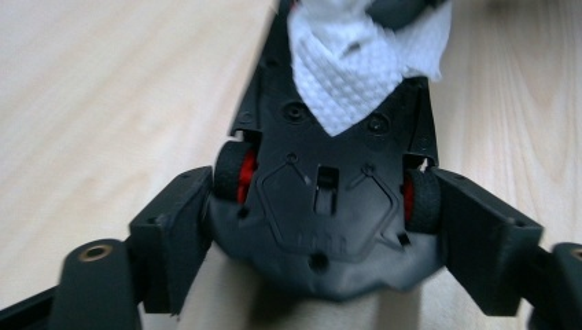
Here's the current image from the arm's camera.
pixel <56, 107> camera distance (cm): 15.0
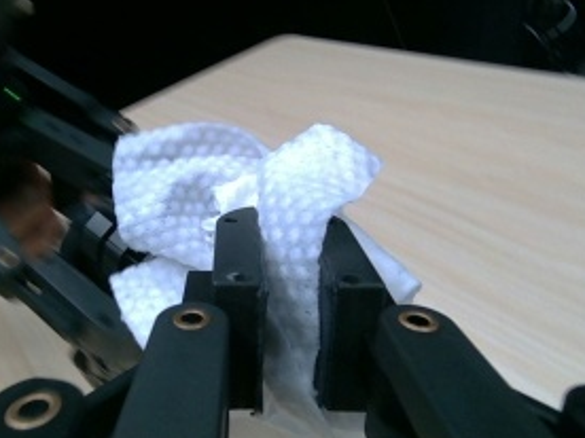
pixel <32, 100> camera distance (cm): 16.7
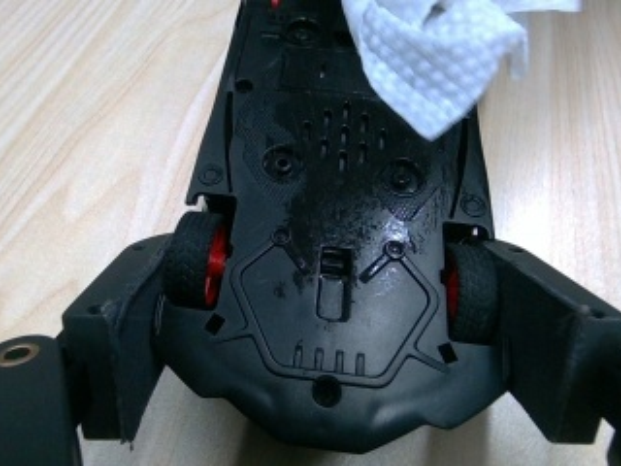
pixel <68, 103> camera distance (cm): 15.8
